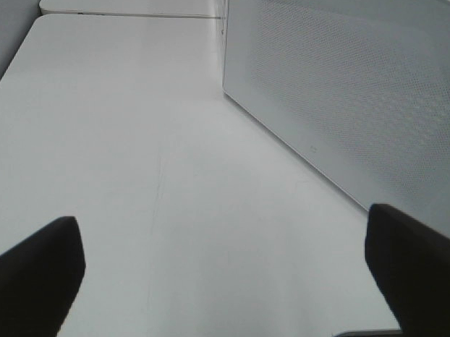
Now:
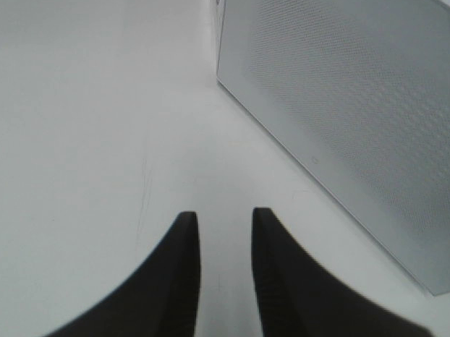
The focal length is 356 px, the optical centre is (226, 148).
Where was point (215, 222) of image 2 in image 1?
[222, 209]
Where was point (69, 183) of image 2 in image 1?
[89, 176]
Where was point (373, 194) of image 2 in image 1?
[368, 174]
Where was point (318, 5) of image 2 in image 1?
[304, 3]
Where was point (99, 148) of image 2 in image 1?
[116, 148]
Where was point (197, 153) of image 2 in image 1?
[205, 152]
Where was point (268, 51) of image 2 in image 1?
[266, 54]
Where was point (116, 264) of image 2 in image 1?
[130, 244]
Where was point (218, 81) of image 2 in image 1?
[225, 93]
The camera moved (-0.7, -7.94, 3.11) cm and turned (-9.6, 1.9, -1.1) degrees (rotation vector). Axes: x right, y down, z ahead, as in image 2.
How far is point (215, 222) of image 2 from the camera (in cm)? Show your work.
Match in image 1: (222, 209)
Lens distortion: small
Corrected for the turn = (222, 209) rotated by (9.6, -1.9, 1.1) degrees = (210, 149)
Shift in y = 149 - 222 = -73 px
Pixels from centre = 149 - 148 = 1 px
Depth = (focal length · move down - pixels from centre · move ahead) / shift = (356 · (-7.94) - 1 · 3.11) / (-73) = (-2826.64 - 3.11) / (-73) = -2829.75 / (-73) = 38.8 cm
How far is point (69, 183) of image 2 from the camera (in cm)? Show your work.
Match in image 1: (89, 176)
Lens distortion: small
Corrected for the turn = (89, 176) rotated by (9.6, -1.9, 1.1) degrees = (75, 113)
Shift in y = 113 - 183 = -70 px
Pixels from centre = 113 - 148 = -35 px
Depth = (focal length · move down - pixels from centre · move ahead) / shift = (356 · (-7.94) - (-35) · 3.11) / (-70) = (-2826.64 - (-108.85)) / (-70) = -2717.79 / (-70) = 38.8 cm
